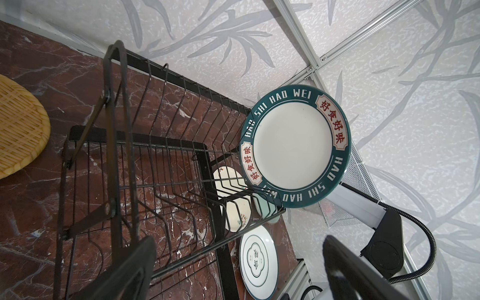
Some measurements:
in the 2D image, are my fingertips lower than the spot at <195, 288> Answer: No.
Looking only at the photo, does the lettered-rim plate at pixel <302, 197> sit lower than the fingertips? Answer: No.
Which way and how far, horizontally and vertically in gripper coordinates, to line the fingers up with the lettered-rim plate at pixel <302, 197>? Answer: It's 10.6 centimeters right and 10.5 centimeters down in the gripper's frame.
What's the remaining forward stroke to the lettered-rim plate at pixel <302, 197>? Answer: Approximately 15.3 centimeters.
